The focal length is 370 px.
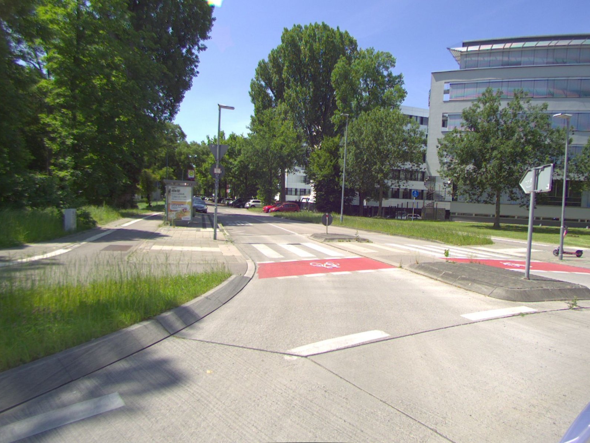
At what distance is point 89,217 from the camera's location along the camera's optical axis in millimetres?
18336

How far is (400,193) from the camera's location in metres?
72.4

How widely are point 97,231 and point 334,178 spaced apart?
1499 inches

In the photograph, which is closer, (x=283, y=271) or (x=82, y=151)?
(x=283, y=271)

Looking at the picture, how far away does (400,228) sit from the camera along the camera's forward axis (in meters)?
22.6

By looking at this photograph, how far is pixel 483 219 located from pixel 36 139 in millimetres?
48698

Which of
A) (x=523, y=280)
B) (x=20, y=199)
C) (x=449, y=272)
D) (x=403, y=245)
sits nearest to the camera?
(x=523, y=280)

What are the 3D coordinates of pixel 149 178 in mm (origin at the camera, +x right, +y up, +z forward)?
(-19262, 5464, 49434)

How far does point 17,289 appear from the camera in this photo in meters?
4.89

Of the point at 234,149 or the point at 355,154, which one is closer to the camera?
the point at 355,154

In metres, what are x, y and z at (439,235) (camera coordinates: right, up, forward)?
(7.67, -0.70, 19.09)

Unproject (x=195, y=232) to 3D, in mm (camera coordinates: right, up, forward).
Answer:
(-4373, -453, 16367)

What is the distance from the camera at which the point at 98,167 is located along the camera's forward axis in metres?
25.5

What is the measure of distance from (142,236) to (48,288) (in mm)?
8886

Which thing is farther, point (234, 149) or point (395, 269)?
point (234, 149)

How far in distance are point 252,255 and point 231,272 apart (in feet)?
10.9

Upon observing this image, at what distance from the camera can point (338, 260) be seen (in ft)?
34.0

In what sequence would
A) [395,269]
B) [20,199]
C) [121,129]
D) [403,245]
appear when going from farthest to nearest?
1. [121,129]
2. [20,199]
3. [403,245]
4. [395,269]

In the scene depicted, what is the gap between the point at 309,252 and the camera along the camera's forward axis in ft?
39.1

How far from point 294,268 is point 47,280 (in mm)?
5004

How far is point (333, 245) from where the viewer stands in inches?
552

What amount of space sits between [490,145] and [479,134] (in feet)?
4.27

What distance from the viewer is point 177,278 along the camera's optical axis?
6.48 m
